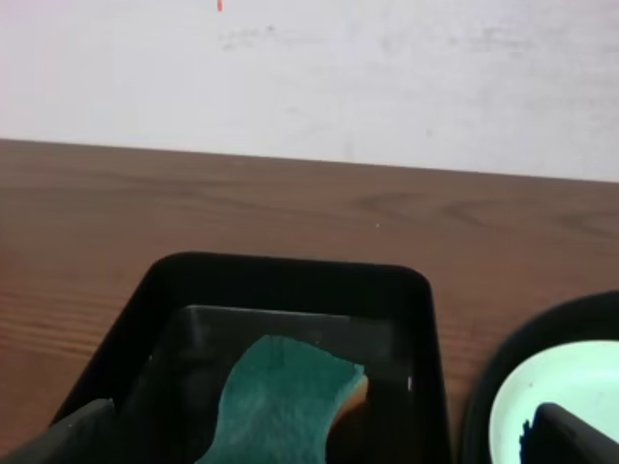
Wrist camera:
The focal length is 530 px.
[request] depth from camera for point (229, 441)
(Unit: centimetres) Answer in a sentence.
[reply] The distance from the camera to point (229, 441) is 25.2 centimetres.
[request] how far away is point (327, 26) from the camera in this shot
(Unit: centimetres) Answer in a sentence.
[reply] Looking through the camera, point (327, 26) is about 54.3 centimetres away.
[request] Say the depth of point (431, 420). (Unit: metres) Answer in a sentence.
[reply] Point (431, 420) is at a depth of 0.279 metres.
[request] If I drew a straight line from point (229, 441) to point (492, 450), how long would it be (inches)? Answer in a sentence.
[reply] distance from point (229, 441) to point (492, 450) is roughly 5.0 inches
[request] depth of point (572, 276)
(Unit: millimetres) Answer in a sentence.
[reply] Point (572, 276) lies at roughly 423 millimetres from the camera.
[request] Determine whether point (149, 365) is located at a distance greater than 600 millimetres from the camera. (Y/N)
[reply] N
